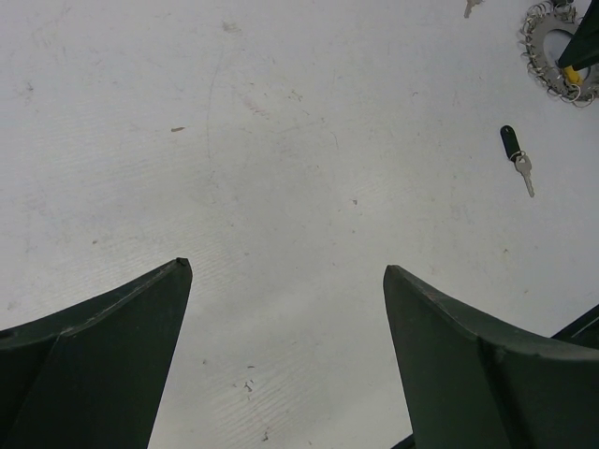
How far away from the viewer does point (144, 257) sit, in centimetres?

31 centimetres

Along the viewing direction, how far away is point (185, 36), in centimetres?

36 centimetres

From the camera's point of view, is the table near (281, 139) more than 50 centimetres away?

nope

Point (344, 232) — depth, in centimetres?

36 centimetres

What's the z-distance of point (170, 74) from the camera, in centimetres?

35 centimetres

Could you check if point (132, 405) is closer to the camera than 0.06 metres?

nope

